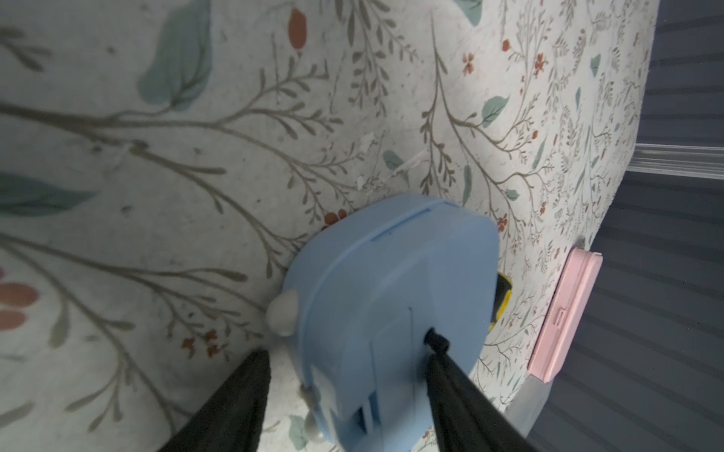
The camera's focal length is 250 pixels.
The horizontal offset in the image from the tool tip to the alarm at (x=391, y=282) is 0.01 metres right.
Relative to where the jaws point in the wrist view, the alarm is 0.04 metres up.
